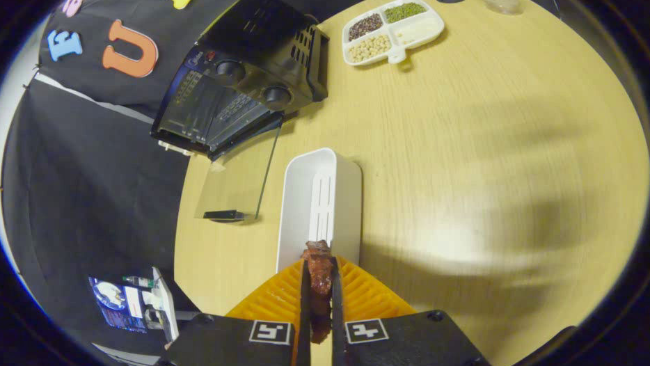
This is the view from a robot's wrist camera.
**In terms of distance from the camera, does the toaster oven near (246, 81) exceed point (219, 72)? Return JSON.**
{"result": true}

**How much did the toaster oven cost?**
The photo can't show that.

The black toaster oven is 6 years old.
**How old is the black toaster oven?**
6 years old.

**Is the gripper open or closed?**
The gripper is closed on a reddish-brown item.

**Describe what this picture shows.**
A gripper with orange fingers holds a reddish-brown item near a white container on a wooden table, with a black toaster oven and a divided tray of beans or grains nearby.

**What's the z-distance of point (473, 63) from the camera? Measure in cm. Return JSON.**
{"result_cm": 16.2}

**Please report the distance between the lens and the white tray near (321, 196). Measure in cm. Return JSON.**
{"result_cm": 24.3}

**Taking 50 cm as the threshold, is point (327, 192) beyond it from the camera? Return JSON.**
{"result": false}

